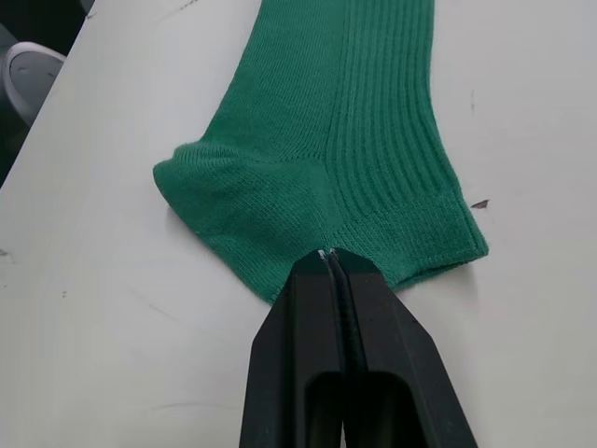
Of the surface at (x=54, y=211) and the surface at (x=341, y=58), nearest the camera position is the surface at (x=54, y=211).
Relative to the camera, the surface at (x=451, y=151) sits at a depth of 13.2 centimetres.
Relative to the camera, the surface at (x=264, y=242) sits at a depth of 10.9 centimetres.
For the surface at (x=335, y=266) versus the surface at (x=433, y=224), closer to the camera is the surface at (x=335, y=266).
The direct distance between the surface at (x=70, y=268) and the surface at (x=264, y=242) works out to 6.3 centimetres.
